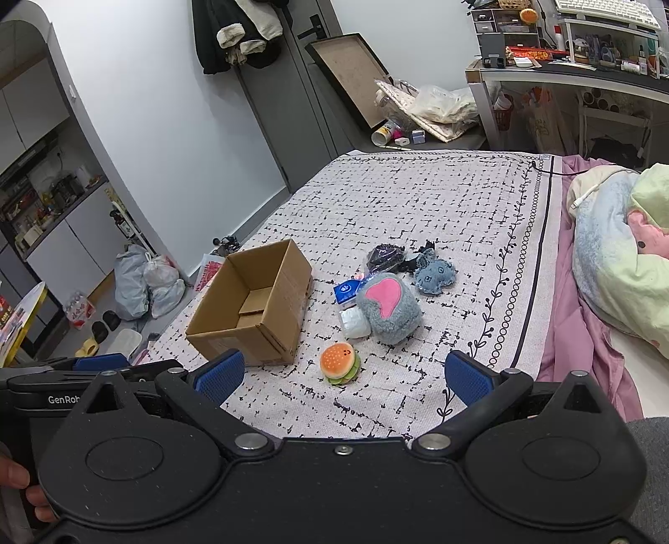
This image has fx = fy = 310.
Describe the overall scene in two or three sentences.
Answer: A black gripper with blue pads faces a bed covered with a black-and-white patterned cloth, where an open cardboard box sits near a toy burger and a few soft items. Behind the bed are a grey door with clothes hanging by it and a cluttered desk. An arched opening on the left leads to a kitchen area with bags and shoes on the floor.
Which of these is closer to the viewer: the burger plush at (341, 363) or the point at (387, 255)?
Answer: The burger plush.
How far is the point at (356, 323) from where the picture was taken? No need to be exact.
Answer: 44 cm.
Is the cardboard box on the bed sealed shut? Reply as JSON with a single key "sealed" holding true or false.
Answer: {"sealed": false}
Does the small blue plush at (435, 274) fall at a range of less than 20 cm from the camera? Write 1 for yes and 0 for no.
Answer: 0
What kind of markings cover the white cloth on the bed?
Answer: Black broken lines and leafy vines
